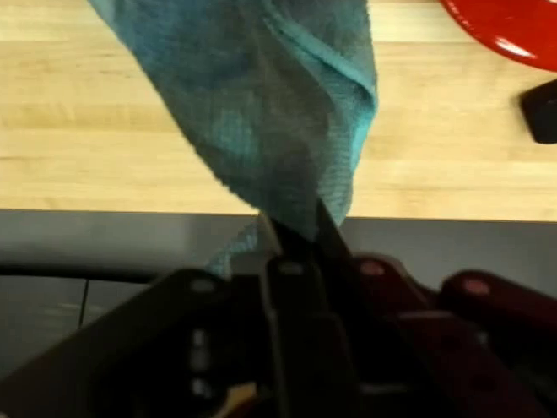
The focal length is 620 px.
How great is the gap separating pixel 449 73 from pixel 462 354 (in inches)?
12.26

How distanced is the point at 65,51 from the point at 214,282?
0.926 feet

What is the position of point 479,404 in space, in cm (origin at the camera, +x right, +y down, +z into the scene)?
(2.6, 2.6, 8.9)

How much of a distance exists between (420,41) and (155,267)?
223.3cm

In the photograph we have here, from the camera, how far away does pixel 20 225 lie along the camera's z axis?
224.1 cm

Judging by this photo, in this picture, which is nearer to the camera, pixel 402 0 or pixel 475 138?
pixel 402 0

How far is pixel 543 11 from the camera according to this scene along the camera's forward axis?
1.086ft

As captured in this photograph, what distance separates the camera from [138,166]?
17.37 inches

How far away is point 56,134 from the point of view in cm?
40.9

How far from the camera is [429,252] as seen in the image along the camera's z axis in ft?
7.224

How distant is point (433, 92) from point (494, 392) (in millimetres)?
326

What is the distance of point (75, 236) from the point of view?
230.6 centimetres

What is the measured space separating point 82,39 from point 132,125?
0.077 meters

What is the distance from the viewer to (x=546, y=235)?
2115mm

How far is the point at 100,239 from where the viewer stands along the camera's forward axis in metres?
2.336

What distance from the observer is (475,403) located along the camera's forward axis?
90mm

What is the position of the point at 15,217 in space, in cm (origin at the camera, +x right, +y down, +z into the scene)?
(-97.8, 3.4, 220.1)

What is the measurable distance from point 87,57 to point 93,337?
0.965 feet

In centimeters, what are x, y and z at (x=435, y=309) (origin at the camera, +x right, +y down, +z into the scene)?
(2.7, 1.7, 11.5)

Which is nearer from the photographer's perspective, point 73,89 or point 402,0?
point 402,0

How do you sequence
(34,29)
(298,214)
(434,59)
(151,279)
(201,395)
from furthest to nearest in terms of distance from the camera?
(151,279) > (434,59) > (34,29) > (298,214) > (201,395)

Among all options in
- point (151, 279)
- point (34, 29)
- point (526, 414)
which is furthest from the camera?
point (151, 279)

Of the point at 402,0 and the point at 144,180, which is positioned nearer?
the point at 402,0
